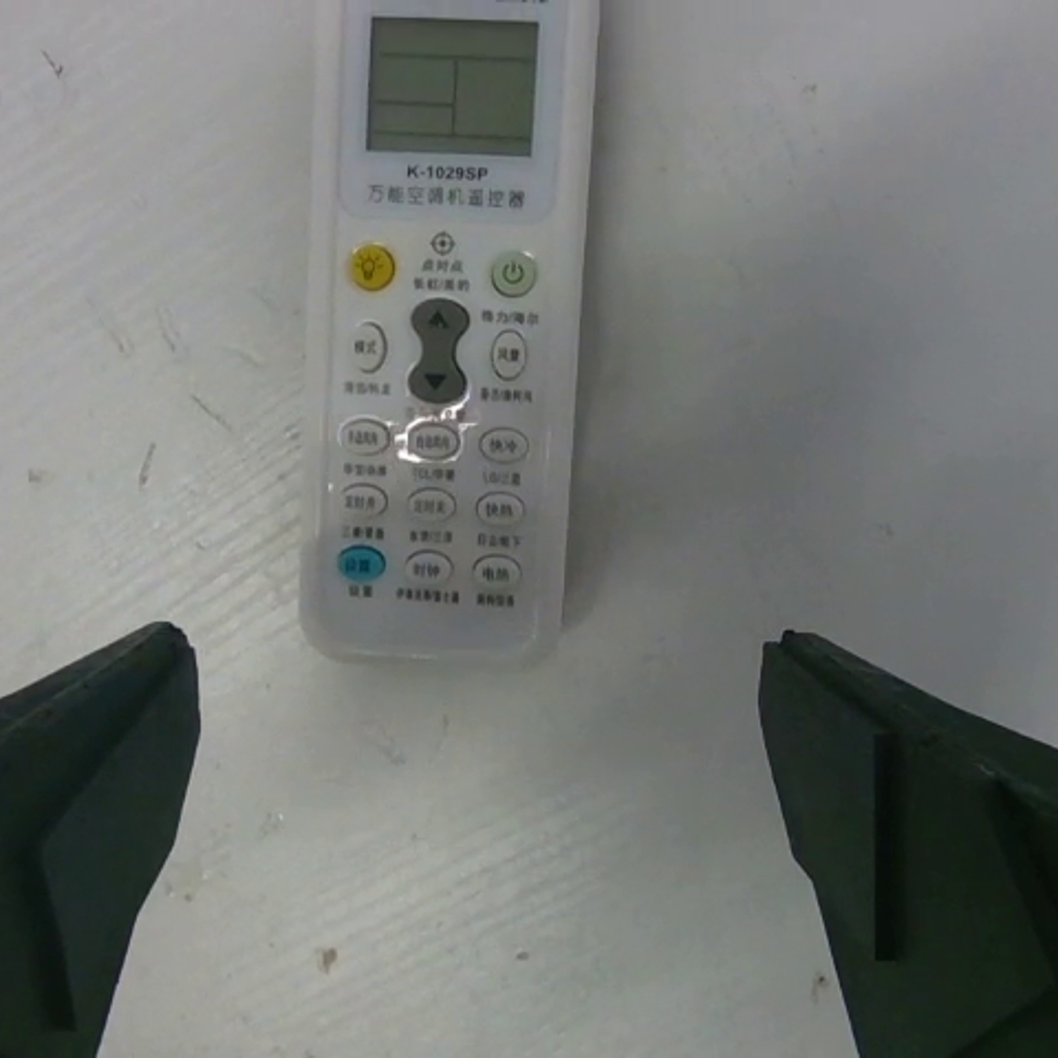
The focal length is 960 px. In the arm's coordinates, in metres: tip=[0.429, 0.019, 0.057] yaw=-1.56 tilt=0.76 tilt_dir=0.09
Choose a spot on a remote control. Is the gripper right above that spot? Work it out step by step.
Remote control: at (455, 78)
Going straight down, the gripper lands at: (491, 609)
Error right in the picture ~ -0.007 m
Error up in the picture ~ 0.094 m
Picture right, in the arm's axes = (cos(yaw), sin(yaw)) = (cos(-1.56), sin(-1.56)) = (0.011, -1.000)
Picture up, in the arm's axes = (-sin(yaw), cos(yaw)) = (1.000, 0.011)
Move = error right * picture right + error up * picture up = -0.007 * (0.011, -1.000) + 0.094 * (1.000, 0.011) = (0.094, 0.008) m
New position = tip + move = (0.429, 0.019) + (0.094, 0.008) = (0.523, 0.027) m
Length of the move = sqrt(0.094**2 + 0.008**2) = 0.094 m
Lined up (within 0.02 m)? 0.094 >= 0.02, so no
